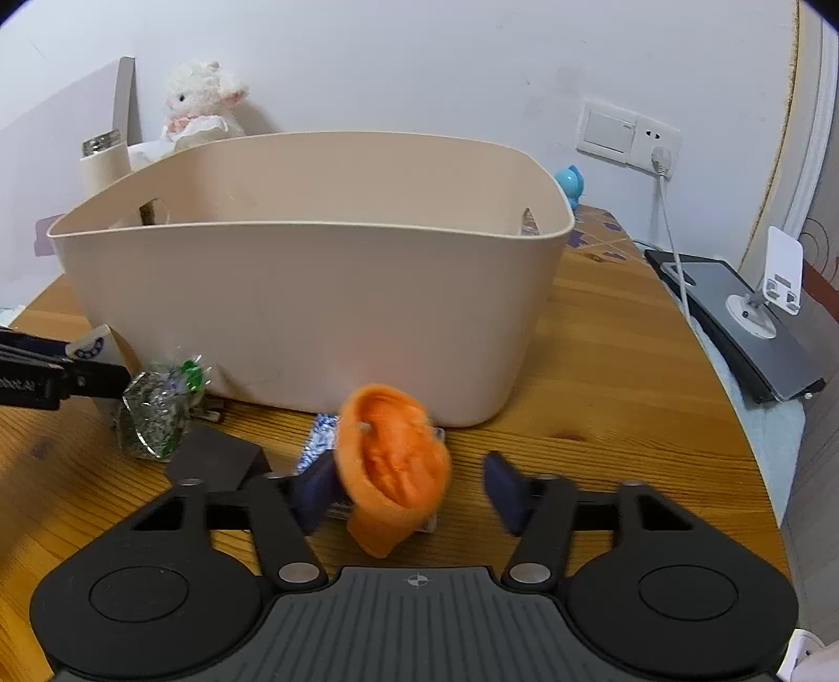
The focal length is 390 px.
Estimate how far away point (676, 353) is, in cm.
28.5
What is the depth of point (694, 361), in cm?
27.9
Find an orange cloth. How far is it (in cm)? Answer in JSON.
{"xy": [394, 467], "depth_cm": 13.8}
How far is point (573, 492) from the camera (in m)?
0.086
